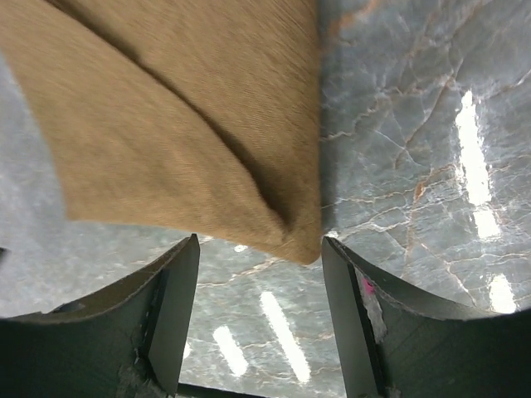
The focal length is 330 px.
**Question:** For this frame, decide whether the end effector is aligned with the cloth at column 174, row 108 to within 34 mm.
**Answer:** no

